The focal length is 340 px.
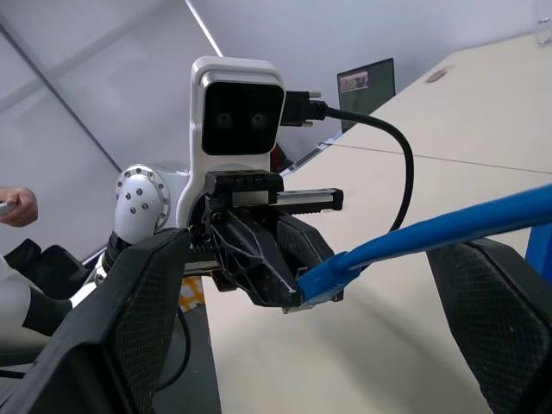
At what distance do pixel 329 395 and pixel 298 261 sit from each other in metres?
0.182

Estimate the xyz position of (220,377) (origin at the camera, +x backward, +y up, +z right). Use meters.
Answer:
(-0.348, -0.171, -0.053)

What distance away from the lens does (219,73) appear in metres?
0.152

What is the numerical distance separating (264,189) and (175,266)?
0.090m

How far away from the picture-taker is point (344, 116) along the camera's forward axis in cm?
19.3

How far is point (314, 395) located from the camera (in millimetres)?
269

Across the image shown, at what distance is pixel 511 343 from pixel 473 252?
0.019m

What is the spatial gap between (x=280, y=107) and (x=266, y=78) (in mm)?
16

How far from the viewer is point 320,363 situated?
29.1 centimetres

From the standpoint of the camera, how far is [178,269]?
9.0 cm

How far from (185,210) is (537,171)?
1.155 ft

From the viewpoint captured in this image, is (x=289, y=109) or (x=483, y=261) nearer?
(x=483, y=261)

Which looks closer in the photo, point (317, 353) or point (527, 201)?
point (527, 201)

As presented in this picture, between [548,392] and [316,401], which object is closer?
[548,392]

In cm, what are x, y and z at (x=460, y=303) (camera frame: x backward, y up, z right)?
(-8.0, -2.2, 4.5)

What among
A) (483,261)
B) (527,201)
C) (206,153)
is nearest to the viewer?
(527,201)

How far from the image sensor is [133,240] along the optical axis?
0.907 feet

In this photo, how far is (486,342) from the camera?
0.232 ft

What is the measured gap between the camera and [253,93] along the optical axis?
15.9 centimetres

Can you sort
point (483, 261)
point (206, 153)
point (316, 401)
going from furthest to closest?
point (316, 401) → point (206, 153) → point (483, 261)

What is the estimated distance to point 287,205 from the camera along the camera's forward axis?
197 mm

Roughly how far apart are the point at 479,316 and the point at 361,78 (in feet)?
3.326

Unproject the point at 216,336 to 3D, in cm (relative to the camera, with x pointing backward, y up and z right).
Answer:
(-40.9, -15.2, -6.7)
